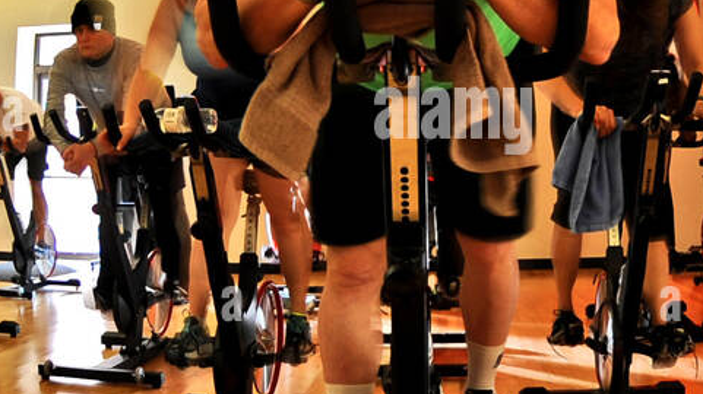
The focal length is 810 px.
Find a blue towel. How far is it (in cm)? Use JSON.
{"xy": [591, 177], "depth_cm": 285.9}
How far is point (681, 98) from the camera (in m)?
2.325
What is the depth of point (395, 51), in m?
1.278
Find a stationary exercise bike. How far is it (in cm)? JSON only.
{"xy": [414, 380], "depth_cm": 126.0}
